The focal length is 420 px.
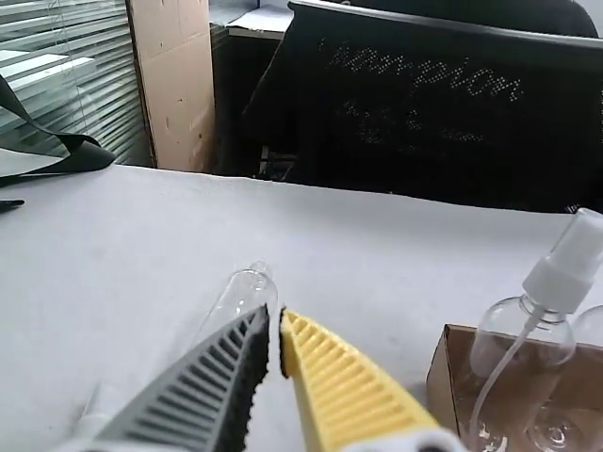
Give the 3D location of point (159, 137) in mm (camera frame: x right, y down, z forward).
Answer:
(-330, -208, 981)

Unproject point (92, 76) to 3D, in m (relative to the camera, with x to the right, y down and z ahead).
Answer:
(-0.382, -0.273, 0.775)

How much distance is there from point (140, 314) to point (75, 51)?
0.614 meters

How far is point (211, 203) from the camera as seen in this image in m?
0.436

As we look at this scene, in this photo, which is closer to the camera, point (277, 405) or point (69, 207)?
point (277, 405)

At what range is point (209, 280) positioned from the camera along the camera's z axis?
0.342m

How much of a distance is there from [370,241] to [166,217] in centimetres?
19.7

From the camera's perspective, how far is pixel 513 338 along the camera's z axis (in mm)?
201

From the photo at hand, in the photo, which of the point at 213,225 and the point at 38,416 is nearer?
the point at 38,416

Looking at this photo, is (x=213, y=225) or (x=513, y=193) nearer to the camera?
(x=213, y=225)

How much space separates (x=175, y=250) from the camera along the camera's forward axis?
0.370 meters

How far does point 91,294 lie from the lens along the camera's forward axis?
0.321 meters

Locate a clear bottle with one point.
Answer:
(236,294)

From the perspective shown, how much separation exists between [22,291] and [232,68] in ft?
4.096

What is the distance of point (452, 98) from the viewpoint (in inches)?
21.05

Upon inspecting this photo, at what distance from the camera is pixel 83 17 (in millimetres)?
728

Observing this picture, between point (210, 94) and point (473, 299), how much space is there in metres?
1.091

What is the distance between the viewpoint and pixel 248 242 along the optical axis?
0.387 metres
